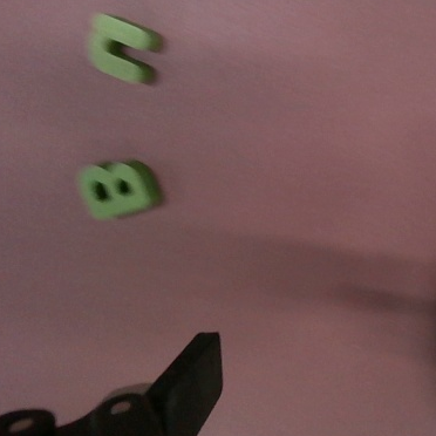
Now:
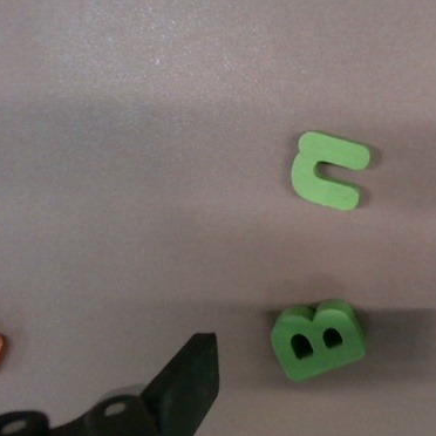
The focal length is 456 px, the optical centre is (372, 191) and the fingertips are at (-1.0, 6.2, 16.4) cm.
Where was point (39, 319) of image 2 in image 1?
out of view
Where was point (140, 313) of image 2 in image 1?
out of view
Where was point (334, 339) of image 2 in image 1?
[126, 189]
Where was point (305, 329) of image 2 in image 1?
[102, 178]
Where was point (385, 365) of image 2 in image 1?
[174, 219]
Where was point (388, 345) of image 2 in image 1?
[175, 202]
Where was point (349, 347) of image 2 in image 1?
[139, 198]
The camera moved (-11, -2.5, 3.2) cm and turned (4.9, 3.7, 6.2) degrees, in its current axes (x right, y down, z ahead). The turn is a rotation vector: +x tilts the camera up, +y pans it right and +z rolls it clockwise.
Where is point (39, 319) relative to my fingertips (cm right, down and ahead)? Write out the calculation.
In image 1: out of view, so can't triangulate
Estimated depth: about 17.3 cm
Right of the camera: about -12.8 cm
Down from the camera: about 4.9 cm
From the fingertips = (right, down, depth) - fingertips = (-12.8, 4.9, 17.3) - (-1.0, 6.2, 16.4) = (-11.8, -1.3, 0.9) cm
If I closed now, would that point be between the fingertips? no
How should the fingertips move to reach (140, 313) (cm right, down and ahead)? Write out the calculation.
In image 1: out of view, so can't triangulate
Estimated depth: about 17.2 cm
Right of the camera: about -8.9 cm
Down from the camera: about 4.7 cm
From the fingertips = (right, down, depth) - fingertips = (-8.9, 4.7, 17.2) - (-1.0, 6.2, 16.4) = (-7.9, -1.5, 0.8) cm
If I closed now, would that point be between the fingertips? no
